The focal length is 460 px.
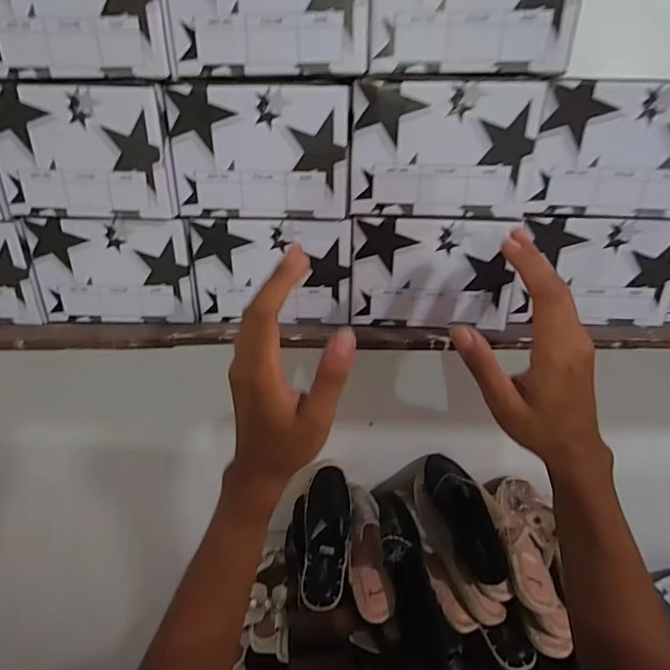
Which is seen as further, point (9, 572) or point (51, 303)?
point (9, 572)

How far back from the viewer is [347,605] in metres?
0.753

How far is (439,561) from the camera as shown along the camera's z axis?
30.26 inches

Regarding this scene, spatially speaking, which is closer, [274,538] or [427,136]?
[427,136]

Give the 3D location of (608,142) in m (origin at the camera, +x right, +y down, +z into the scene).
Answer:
(0.219, -0.154, 0.374)

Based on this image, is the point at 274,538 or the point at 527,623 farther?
the point at 274,538

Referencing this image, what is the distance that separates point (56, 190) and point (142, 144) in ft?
0.297

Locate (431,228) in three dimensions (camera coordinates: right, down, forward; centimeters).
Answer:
(8.3, -9.2, 40.0)

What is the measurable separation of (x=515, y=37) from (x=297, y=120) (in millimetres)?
170

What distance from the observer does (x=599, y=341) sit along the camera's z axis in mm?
420

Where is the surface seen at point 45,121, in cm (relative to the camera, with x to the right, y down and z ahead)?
(-23.3, -17.2, 36.5)

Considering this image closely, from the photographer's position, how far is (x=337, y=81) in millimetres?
352

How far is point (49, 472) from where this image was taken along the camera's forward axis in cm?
116.9

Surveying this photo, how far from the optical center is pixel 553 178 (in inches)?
15.33

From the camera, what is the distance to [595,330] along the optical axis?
16.97 inches

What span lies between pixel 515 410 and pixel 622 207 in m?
0.214

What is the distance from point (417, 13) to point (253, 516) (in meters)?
0.384

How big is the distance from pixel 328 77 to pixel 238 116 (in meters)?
0.077

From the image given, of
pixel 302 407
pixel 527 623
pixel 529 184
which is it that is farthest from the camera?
pixel 527 623

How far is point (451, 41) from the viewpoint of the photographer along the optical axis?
338mm

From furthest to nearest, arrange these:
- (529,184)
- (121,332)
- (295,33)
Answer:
(121,332) > (529,184) > (295,33)

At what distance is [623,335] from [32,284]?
1.816 feet

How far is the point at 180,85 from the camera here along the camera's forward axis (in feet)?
1.167
